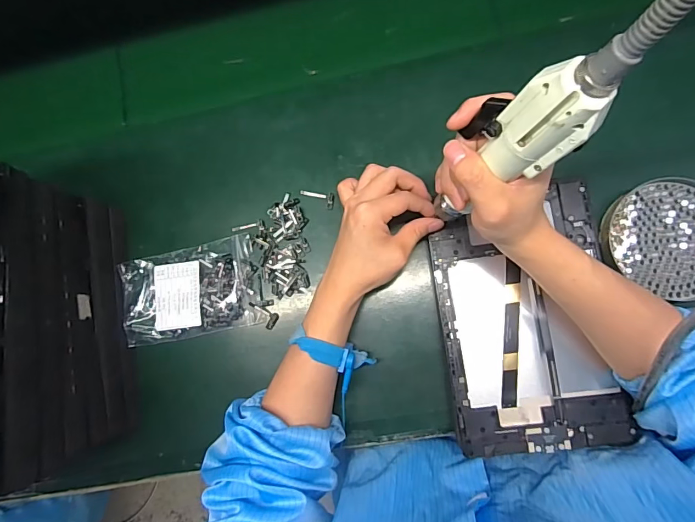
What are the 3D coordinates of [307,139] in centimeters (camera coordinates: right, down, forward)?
(-4.4, -13.4, 46.9)

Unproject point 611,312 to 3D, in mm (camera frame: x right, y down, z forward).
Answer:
(205, 40, 327)

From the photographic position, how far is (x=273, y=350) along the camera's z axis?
0.447m

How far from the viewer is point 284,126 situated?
47.4cm

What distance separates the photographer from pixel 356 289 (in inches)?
15.26

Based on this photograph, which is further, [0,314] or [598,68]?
[0,314]

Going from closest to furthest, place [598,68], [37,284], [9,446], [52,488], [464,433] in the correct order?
[598,68], [9,446], [37,284], [464,433], [52,488]

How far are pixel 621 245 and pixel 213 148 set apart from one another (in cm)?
43.7

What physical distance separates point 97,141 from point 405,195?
15.03 inches

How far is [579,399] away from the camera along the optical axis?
381 millimetres

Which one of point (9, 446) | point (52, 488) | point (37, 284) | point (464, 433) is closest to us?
point (9, 446)

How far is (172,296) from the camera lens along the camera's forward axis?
0.454m

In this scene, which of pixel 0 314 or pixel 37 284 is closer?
pixel 0 314

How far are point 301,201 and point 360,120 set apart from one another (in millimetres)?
110

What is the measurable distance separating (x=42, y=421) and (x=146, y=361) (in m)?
0.135

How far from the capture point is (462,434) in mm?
392

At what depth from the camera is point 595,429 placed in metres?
0.377

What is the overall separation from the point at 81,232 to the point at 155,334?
0.127 metres

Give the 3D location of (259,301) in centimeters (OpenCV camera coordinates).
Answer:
(-9.3, 4.3, 44.9)

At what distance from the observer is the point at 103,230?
0.450 m

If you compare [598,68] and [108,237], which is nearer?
[598,68]

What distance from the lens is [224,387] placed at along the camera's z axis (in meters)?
0.454

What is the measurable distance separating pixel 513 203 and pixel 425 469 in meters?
0.268
